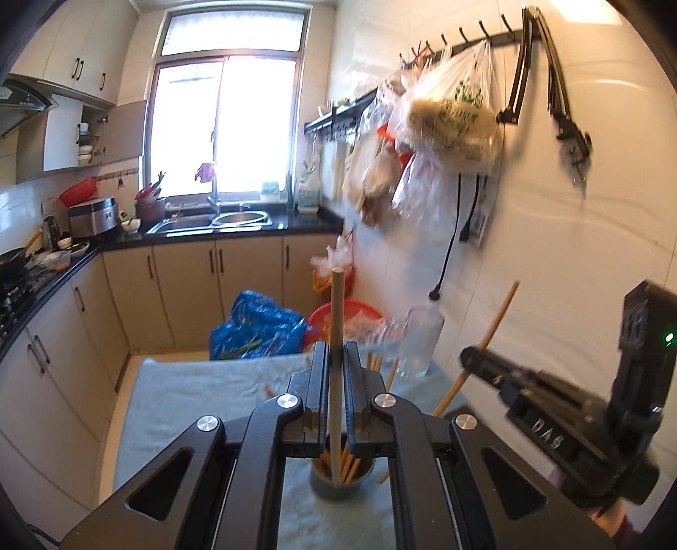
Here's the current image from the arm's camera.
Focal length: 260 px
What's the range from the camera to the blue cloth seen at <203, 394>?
43.5 cm
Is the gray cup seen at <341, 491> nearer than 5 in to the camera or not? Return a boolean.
False
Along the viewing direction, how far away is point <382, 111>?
67.4 cm
